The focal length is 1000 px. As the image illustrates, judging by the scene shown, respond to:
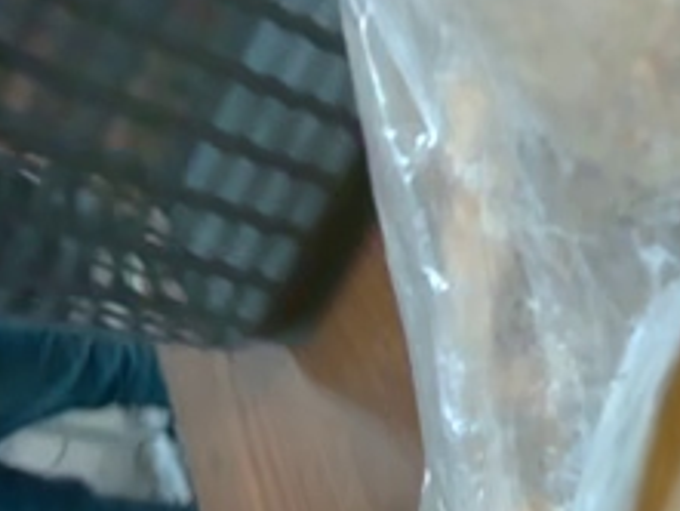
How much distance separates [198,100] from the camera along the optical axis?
1.702ft

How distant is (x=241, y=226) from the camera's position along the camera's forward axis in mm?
576

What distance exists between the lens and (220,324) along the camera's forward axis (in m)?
0.613

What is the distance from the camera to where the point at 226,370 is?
753 mm

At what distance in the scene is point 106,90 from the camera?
0.499 metres

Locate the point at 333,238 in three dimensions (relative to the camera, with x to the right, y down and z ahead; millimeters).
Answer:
(-1, -10, 611)

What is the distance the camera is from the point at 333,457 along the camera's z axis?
1.940 ft

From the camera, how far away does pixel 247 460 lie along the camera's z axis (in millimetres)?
679

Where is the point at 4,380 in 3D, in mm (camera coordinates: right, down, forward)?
(-547, 214, 1848)

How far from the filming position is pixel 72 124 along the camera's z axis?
50.3cm

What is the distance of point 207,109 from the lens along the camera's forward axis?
0.524 metres
